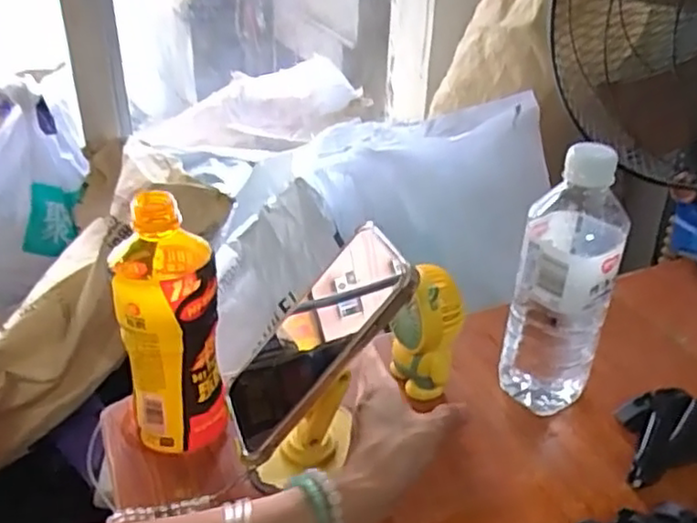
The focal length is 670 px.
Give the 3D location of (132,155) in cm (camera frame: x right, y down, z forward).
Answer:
(-30.3, -14.8, 94.1)

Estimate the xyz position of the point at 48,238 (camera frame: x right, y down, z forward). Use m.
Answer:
(-0.484, -0.038, 1.080)

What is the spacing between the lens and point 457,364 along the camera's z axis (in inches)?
23.19

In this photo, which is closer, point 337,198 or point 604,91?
point 604,91

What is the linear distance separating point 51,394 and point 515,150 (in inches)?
29.97

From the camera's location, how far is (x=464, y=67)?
119.7 cm

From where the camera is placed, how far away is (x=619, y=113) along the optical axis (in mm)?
660

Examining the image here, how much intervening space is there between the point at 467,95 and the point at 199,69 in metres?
0.535

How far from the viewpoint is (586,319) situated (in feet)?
1.617

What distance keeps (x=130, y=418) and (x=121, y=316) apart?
123 mm

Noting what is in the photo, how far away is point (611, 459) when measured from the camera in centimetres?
50.1

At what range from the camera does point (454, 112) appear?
3.768 ft

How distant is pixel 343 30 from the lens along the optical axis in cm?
181.0

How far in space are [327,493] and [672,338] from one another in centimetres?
39.9

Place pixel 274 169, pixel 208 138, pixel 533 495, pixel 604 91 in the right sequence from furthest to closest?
pixel 208 138, pixel 274 169, pixel 604 91, pixel 533 495

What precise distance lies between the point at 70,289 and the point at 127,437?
342 mm

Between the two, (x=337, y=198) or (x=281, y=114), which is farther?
(x=281, y=114)

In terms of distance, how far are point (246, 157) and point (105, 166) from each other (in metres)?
0.240

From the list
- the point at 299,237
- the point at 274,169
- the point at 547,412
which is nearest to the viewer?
the point at 547,412

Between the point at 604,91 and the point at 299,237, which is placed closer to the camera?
the point at 604,91

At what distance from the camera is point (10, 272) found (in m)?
1.100

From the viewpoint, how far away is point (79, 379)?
82.8cm

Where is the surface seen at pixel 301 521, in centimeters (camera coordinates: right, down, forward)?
(-2.6, 14.4, 37.3)
